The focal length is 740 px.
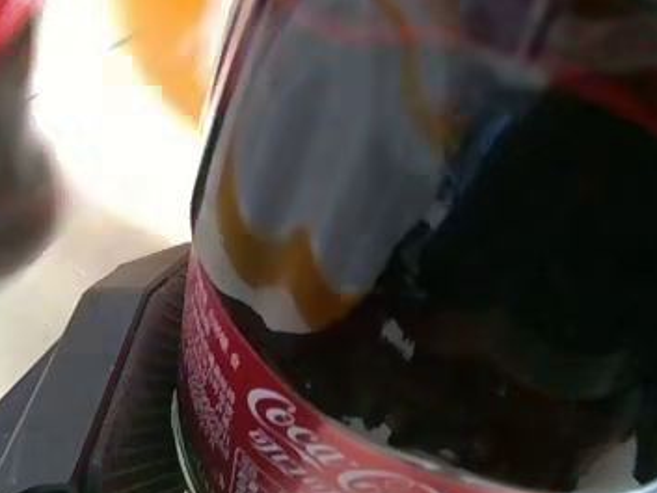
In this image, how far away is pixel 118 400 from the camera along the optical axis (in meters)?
0.064

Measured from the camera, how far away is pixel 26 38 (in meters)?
0.163

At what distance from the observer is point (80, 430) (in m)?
0.062

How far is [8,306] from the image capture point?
0.190 m

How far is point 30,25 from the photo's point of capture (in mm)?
163

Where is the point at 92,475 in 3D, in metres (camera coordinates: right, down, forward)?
(-0.019, 0.018, 0.060)

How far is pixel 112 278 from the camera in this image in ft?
0.258

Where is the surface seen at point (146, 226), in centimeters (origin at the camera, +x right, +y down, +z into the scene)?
(-5.2, -0.6, 21.1)

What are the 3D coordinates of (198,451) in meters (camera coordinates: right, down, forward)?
(-0.012, 0.019, 0.070)

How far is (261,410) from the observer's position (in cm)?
6.0

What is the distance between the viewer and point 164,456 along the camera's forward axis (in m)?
0.074

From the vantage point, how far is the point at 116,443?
63 millimetres
